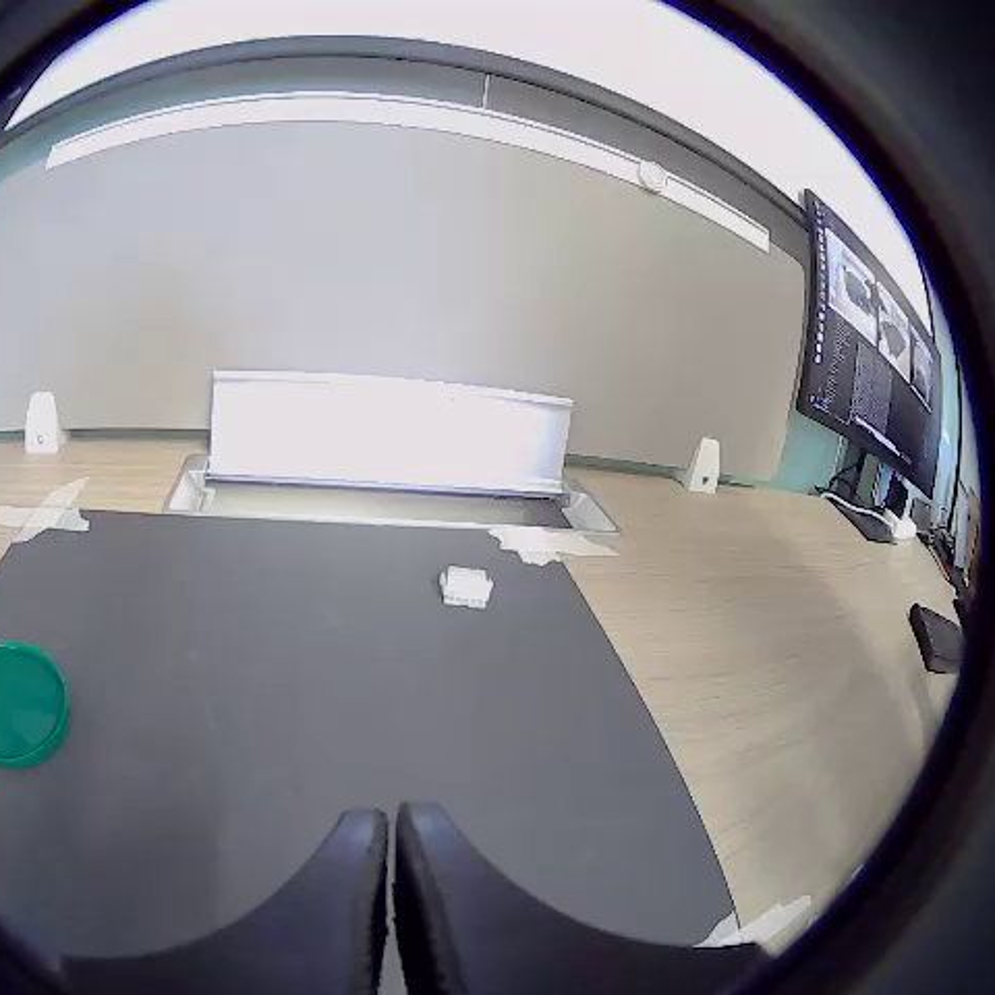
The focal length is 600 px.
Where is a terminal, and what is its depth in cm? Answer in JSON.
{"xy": [465, 587], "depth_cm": 34.4}
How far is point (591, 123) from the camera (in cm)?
39.6
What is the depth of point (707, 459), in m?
0.559
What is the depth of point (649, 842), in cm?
18.6
